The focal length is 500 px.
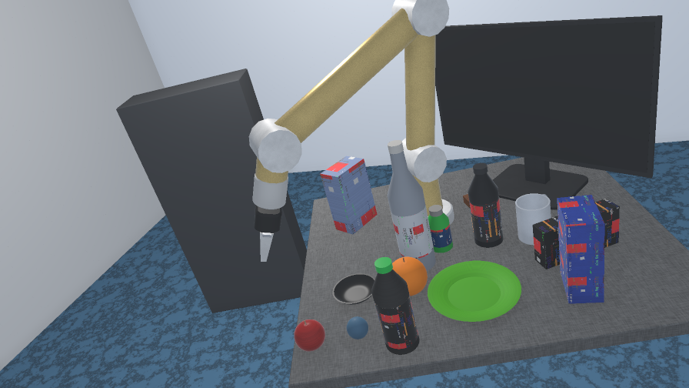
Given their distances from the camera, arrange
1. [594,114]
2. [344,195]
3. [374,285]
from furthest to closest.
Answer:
1. [344,195]
2. [594,114]
3. [374,285]

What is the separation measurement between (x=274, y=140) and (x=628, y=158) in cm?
76.2

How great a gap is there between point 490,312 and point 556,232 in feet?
0.688

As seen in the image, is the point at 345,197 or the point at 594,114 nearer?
the point at 594,114

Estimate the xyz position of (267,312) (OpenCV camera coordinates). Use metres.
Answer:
(-0.381, 0.588, 2.472)

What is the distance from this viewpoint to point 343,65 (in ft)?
3.291

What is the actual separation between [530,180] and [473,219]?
11.60 inches

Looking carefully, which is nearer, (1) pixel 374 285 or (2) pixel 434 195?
(1) pixel 374 285

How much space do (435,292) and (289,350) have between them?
135.6 cm

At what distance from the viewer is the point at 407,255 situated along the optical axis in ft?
3.565

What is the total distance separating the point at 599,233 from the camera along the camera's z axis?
83.6cm

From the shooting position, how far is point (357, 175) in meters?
1.277

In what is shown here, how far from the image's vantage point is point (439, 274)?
3.472ft

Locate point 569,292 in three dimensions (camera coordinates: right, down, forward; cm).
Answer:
(41.1, 17.9, 90.8)

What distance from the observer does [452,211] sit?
123.5 centimetres

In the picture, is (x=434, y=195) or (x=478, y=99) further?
(x=478, y=99)

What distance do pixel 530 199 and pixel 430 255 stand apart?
0.260 metres

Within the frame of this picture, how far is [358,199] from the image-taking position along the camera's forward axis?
50.95 inches

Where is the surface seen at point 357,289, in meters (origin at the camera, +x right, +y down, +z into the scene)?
(0.030, 0.210, 1.097)

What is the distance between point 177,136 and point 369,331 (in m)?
1.449

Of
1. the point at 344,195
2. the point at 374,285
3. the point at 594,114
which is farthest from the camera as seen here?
the point at 344,195

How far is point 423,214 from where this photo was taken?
3.429 ft

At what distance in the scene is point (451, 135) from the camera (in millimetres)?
1417
